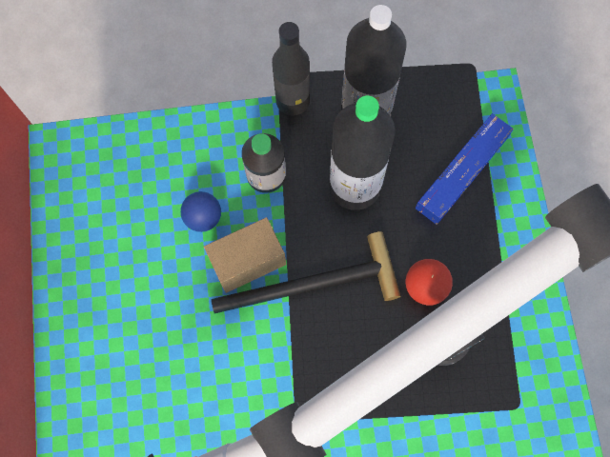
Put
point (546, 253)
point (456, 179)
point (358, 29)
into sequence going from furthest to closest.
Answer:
point (456, 179), point (358, 29), point (546, 253)

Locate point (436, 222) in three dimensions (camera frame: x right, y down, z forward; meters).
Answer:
(0.218, -0.010, 1.294)

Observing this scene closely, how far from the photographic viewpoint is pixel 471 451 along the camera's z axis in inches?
47.23

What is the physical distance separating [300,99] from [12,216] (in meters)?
0.502

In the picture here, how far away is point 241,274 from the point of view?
121.2 centimetres

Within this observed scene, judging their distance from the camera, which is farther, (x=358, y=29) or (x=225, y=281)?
(x=225, y=281)

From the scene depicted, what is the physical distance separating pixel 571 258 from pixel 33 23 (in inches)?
69.34

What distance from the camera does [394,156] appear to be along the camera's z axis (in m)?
1.338

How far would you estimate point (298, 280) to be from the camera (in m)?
1.254

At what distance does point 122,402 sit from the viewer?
4.023 ft

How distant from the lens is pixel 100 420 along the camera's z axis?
1219 mm

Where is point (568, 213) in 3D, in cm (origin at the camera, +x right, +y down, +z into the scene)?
(26.5, -1.5, 78.3)

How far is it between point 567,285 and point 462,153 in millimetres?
747

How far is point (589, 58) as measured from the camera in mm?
2063

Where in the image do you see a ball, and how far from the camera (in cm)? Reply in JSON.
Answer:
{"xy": [200, 211], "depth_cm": 124.6}

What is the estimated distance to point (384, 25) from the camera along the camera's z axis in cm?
106.4

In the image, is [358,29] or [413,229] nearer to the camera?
[358,29]

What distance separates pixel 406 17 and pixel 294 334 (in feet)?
3.826
